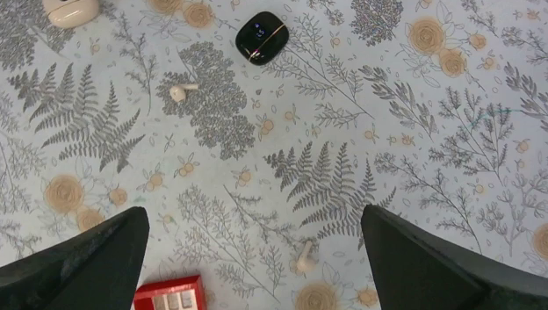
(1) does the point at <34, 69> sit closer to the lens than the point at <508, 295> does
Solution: No
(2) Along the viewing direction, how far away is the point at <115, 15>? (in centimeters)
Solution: ~40.5 centimeters
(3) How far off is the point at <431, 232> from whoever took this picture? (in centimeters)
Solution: ~41.3 centimeters
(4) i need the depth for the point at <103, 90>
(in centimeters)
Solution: ~39.9 centimeters
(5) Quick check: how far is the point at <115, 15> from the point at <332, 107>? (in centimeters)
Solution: ~25.4 centimeters
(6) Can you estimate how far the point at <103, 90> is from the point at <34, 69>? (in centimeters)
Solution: ~7.7 centimeters
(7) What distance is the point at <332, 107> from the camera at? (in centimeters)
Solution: ~41.5 centimeters
